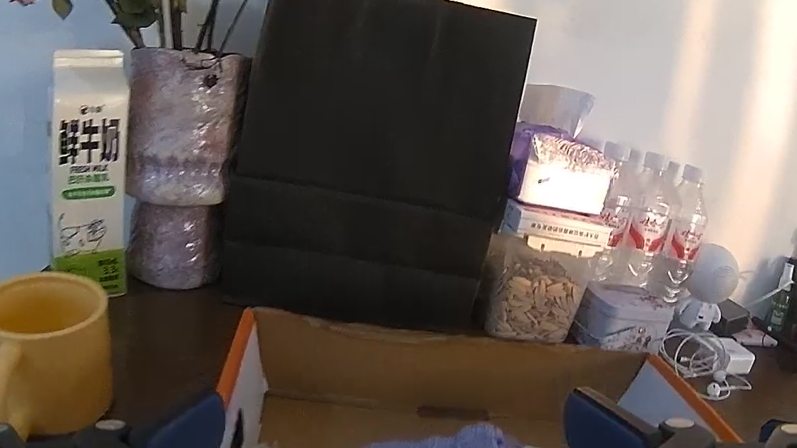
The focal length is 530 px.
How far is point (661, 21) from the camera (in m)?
0.574
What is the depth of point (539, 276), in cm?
54.1
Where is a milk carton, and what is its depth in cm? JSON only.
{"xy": [92, 93], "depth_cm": 39.8}
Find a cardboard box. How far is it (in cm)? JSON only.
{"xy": [321, 389], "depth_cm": 38.8}
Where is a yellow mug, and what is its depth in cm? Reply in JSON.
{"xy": [44, 379], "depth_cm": 26.5}
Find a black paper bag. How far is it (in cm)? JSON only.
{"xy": [381, 109], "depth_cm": 48.1}
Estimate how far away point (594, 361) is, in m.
0.408
